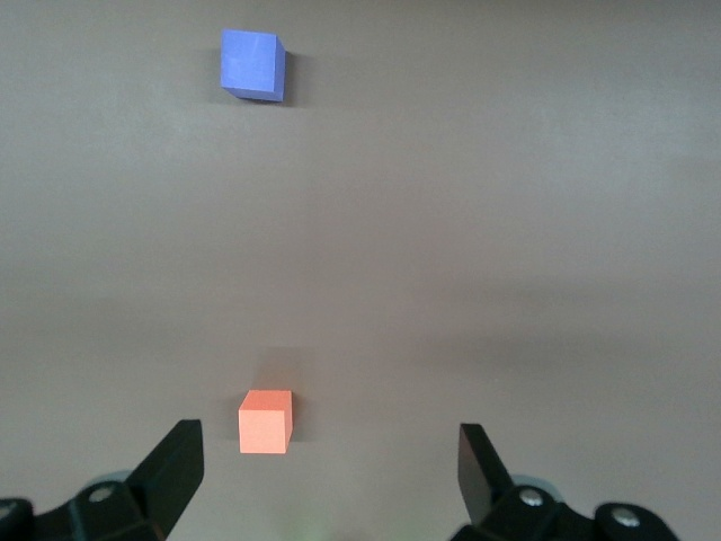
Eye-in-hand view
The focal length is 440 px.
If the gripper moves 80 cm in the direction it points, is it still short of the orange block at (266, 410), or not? no
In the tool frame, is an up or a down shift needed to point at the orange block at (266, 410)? down
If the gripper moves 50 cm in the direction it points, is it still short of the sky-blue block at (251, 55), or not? no
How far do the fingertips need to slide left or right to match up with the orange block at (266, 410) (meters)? left by 0.111 m
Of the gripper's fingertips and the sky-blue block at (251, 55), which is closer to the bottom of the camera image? the gripper's fingertips
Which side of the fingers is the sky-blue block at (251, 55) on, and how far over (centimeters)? left by 10.8 cm
